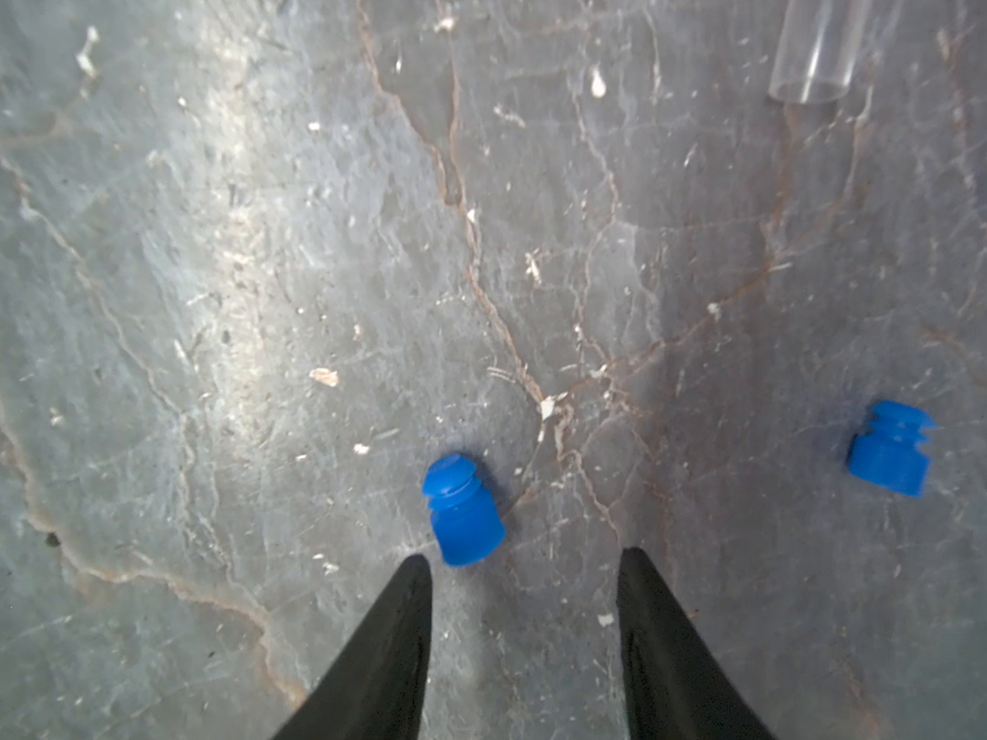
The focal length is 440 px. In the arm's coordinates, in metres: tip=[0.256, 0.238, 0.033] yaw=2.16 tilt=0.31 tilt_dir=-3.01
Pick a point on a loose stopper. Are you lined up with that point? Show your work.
Loose stopper: pixel (464, 510)
Where the gripper would land: (508, 526)
Gap right in the picture: about -0.012 m
Gap up in the picture: about 0.009 m
Picture right, in the arm's axes = (cos(yaw), sin(yaw)) = (cos(2.16), sin(2.16)) = (-0.556, 0.831)
Picture up, in the arm's axes = (-sin(yaw), cos(yaw)) = (-0.831, -0.556)
Move = gap right * picture right + gap up * picture up = -0.012 * (-0.556, 0.831) + 0.009 * (-0.831, -0.556) = (-0.001, -0.015) m
New position = tip + move = (0.256, 0.238) + (-0.001, -0.015) = (0.255, 0.223) m
Distance to move = sqrt((-0.001)^2 + (-0.015)^2) = 0.015 m
Lined up (within 0.02 m)? 0.015 < 0.02, so yes
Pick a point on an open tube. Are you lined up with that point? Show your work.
Open tube: pixel (812, 46)
Where the gripper would land: (508, 526)
Gap right in the picture: about 0.069 m
Gap up in the picture: about 0.110 m
Picture right, in the arm's axes = (cos(yaw), sin(yaw)) = (cos(2.16), sin(2.16)) = (-0.556, 0.831)
Picture up, in the arm's axes = (-sin(yaw), cos(yaw)) = (-0.831, -0.556)
Move = gap right * picture right + gap up * picture up = 0.069 * (-0.556, 0.831) + 0.110 * (-0.831, -0.556) = (-0.130, -0.004) m
New position = tip + move = (0.256, 0.238) + (-0.130, -0.004) = (0.126, 0.234) m
Distance to move = sqrt((-0.130)^2 + (-0.004)^2) = 0.130 m
Lined up (within 0.02 m)? 0.130 >= 0.02, so no
